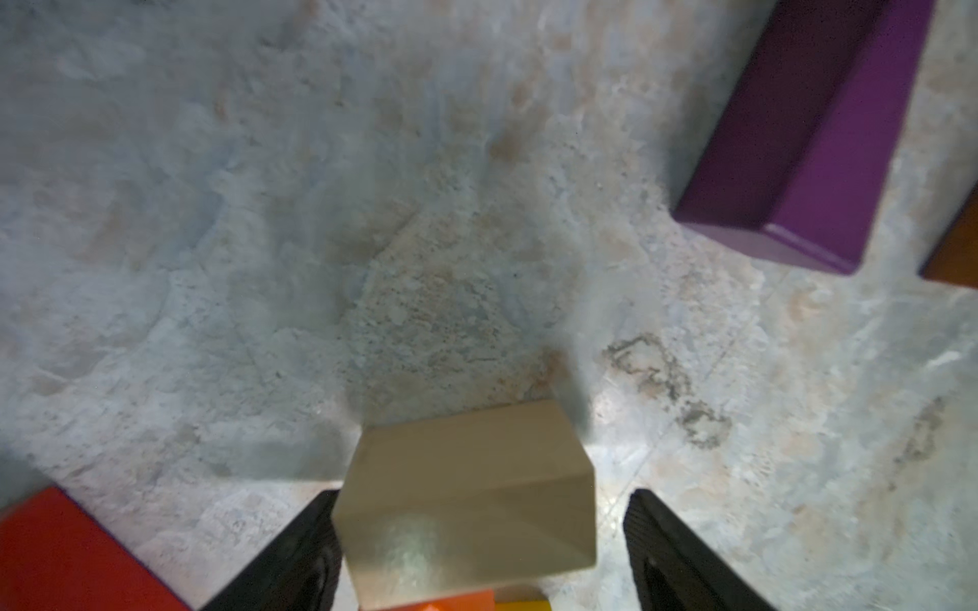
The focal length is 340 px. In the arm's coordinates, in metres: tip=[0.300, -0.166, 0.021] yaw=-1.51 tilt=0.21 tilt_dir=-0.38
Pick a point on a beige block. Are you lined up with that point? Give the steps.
Beige block: at (471, 497)
Spot straight below the gripper: (482, 505)
Gap right in the image ≈ -0.004 m
Gap up in the image ≈ 0.017 m
Image right, in the arm's axes = (cos(yaw), sin(yaw)) = (cos(-1.51), sin(-1.51)) = (0.061, -0.998)
Image up, in the arm's axes = (-sin(yaw), cos(yaw)) = (0.998, 0.061)
Move = gap right · image right + gap up · image up = -0.004 · (0.061, -0.998) + 0.017 · (0.998, 0.061) = (0.017, 0.005) m
New position = tip + move = (0.300, -0.166) + (0.017, 0.005) = (0.317, -0.161) m
Distance to move = √(0.017² + 0.005²) = 0.018 m
Lined up (within 0.02 m)? 0.018 < 0.02, so yes
